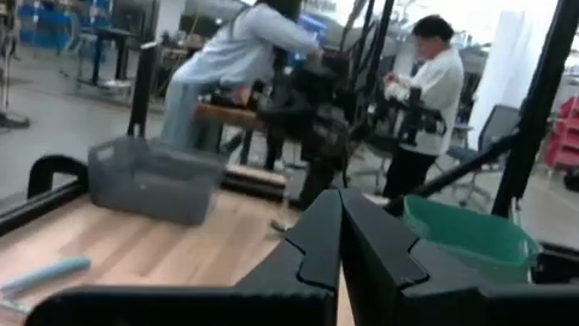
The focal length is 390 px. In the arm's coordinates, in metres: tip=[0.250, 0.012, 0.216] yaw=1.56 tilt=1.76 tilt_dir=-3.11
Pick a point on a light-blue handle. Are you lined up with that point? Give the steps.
Light-blue handle: pixel (71, 265)
Going straight down, the gripper lands: below the image
Gap right in the image ≈ -0.231 m
Gap up in the image ≈ 0.296 m
Image right, in the arm's axes = (cos(yaw), sin(yaw)) = (cos(1.56), sin(1.56)) = (0.011, 1.000)
Image up, in the arm's axes = (-sin(yaw), cos(yaw)) = (-1.000, 0.011)
Move = gap right × image right + gap up × image up = -0.231 × (0.011, 1.000) + 0.296 × (-1.000, 0.011) = (-0.299, -0.228) m
Goal = tip + move = (0.250, 0.012) + (-0.299, -0.228) = (-0.049, -0.216) m
Length of the move = √((-0.299)² + (-0.228)²) = 0.376 m
Lined up (within 0.02 m)? 0.376 ≥ 0.02, so no
